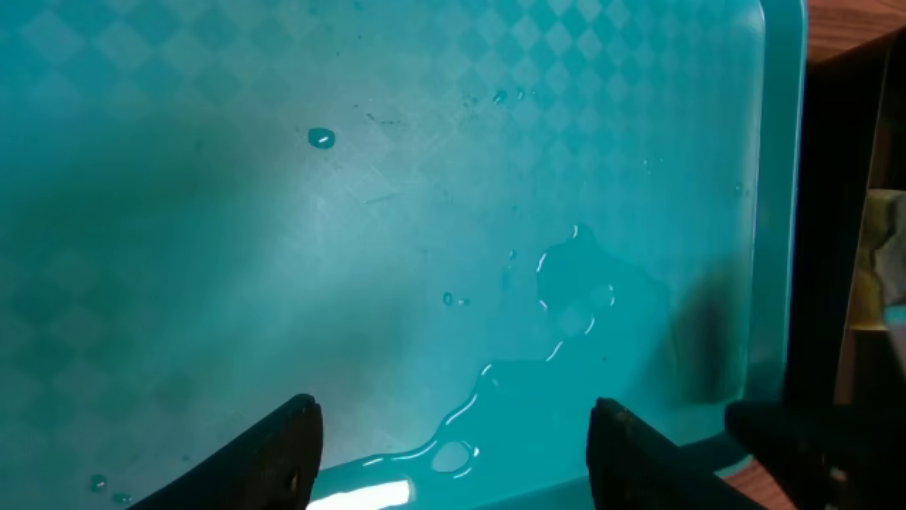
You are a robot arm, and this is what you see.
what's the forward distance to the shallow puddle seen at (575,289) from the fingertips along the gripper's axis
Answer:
12.5cm
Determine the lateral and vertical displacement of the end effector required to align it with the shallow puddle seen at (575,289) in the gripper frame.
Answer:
5.9cm right, 4.2cm down
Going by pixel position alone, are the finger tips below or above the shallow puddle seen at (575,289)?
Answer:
below
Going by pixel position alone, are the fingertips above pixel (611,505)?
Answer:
yes
